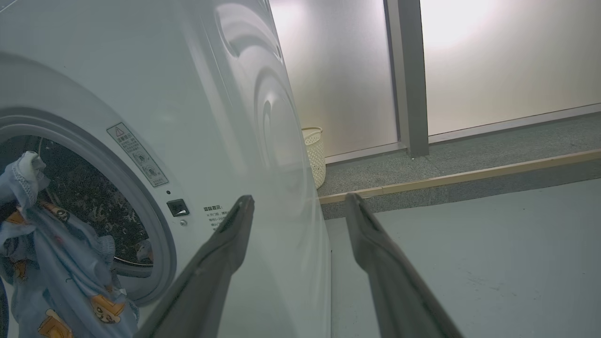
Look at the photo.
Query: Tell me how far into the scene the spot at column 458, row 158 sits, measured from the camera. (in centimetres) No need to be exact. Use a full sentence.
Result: The spot at column 458, row 158 appears at a camera distance of 96cm.
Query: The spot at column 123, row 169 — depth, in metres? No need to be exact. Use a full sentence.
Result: The range from the camera to the spot at column 123, row 169 is 0.27m.
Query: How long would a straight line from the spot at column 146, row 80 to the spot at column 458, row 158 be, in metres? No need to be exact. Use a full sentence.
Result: The distance from the spot at column 146, row 80 to the spot at column 458, row 158 is 1.11m.
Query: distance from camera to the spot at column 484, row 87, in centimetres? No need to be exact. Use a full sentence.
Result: In camera coordinates, the spot at column 484, row 87 has a depth of 104cm.
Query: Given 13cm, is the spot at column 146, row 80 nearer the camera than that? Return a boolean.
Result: False
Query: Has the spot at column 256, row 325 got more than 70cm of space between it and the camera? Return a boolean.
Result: False
